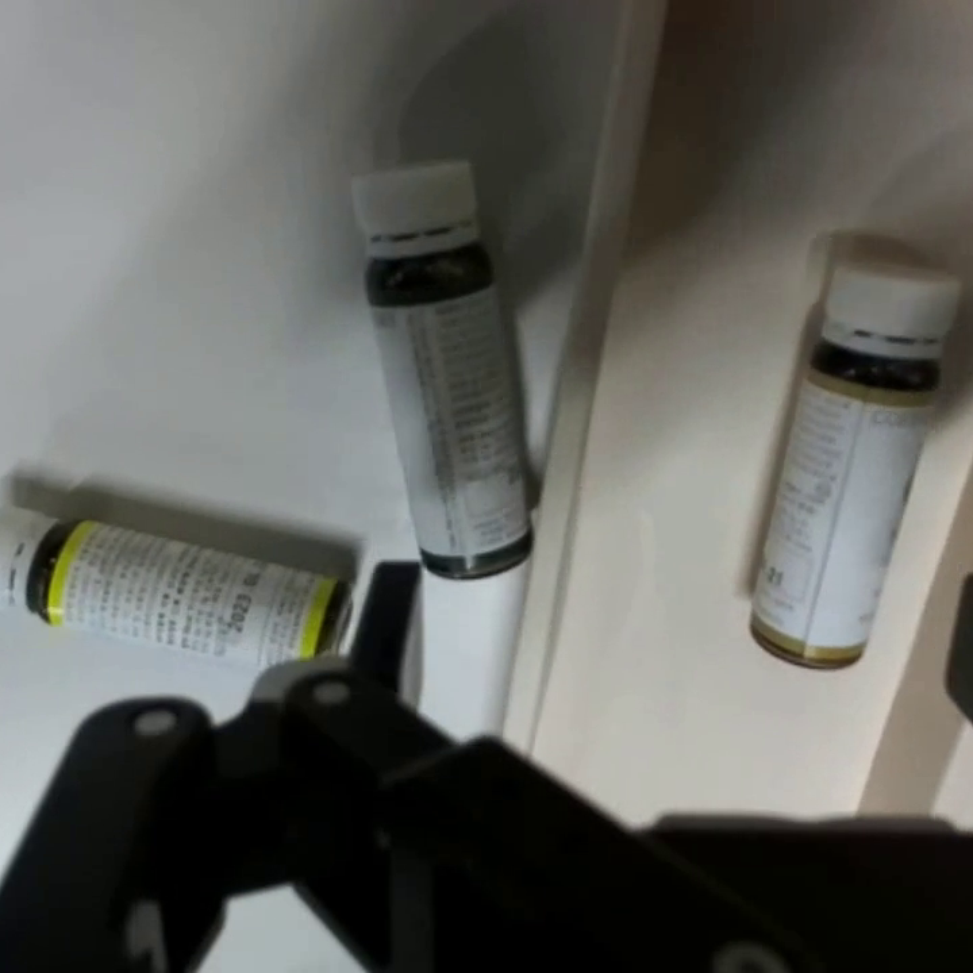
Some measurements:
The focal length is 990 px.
1. I'm wondering whether the small bottle at (860, 423) is less wide than 1 cm.
(1) Yes
(2) No
(2)
2. How far away from the viewer does the small bottle at (860, 423) sit?
(1) 17.8 cm
(2) 35.3 cm
(3) 69.9 cm
(1)
3. How much length does the small bottle at (860, 423) have?
(1) 15.6 cm
(2) 7.9 cm
(3) 30.9 cm
(2)
